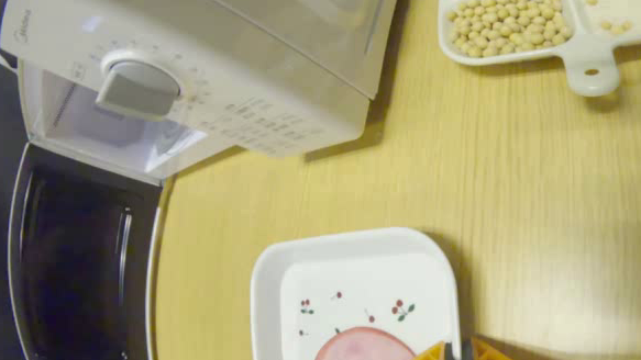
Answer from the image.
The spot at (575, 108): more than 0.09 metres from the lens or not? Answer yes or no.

Yes.

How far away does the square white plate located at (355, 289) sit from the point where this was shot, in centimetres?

Around 18 centimetres.

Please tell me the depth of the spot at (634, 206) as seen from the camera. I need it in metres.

Around 0.09 metres.

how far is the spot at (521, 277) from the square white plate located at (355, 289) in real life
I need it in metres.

Around 0.09 metres.

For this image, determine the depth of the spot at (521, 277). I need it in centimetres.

Around 12 centimetres.

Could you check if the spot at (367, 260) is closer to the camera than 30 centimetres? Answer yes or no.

Yes.

